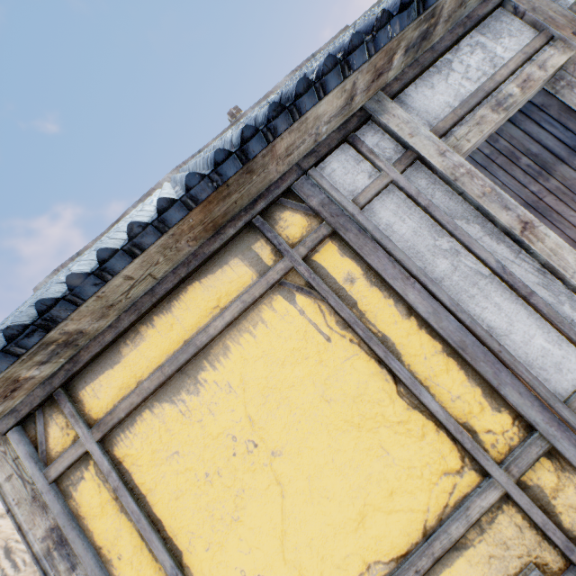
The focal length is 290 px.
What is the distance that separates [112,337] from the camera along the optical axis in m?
1.95

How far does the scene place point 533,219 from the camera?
183 centimetres

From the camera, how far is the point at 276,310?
6.35 feet

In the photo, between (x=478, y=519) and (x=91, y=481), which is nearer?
(x=478, y=519)

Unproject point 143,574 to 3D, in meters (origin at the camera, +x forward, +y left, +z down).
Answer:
(1.72, 0.86, 1.71)

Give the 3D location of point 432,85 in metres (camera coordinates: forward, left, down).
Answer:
(2.14, -1.07, -1.50)

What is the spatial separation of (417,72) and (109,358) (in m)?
3.00

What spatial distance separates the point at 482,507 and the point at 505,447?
0.35m

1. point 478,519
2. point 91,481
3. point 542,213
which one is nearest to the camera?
point 478,519

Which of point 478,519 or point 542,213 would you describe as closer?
point 478,519

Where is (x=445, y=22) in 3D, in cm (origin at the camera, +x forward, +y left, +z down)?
(189, -104, -174)

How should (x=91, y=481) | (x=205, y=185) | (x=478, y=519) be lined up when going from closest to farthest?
(x=205, y=185)
(x=478, y=519)
(x=91, y=481)

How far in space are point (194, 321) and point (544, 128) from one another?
164 inches

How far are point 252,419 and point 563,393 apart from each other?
1.87m

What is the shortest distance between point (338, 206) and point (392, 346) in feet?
3.34

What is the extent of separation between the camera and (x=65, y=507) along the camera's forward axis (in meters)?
1.81

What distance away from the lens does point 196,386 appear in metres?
1.89

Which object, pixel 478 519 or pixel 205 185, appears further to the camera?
pixel 478 519

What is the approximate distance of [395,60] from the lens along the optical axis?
1819 mm

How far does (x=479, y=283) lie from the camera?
185cm

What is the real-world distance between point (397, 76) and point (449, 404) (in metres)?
2.30

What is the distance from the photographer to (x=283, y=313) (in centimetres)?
193

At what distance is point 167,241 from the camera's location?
5.26 feet
